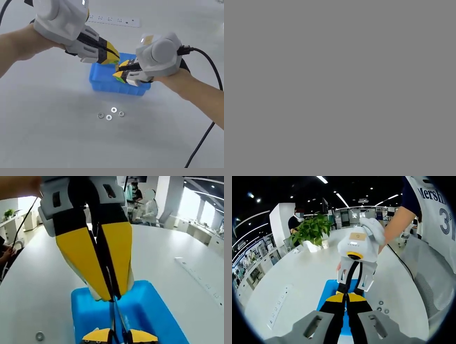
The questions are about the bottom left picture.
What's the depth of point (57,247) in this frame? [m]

approx. 0.37 metres

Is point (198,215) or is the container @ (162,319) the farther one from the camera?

point (198,215)

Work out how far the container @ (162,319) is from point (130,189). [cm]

approx. 185 centimetres

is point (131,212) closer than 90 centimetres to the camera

no

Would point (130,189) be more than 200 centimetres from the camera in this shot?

no

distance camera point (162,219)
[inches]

approx. 78 inches

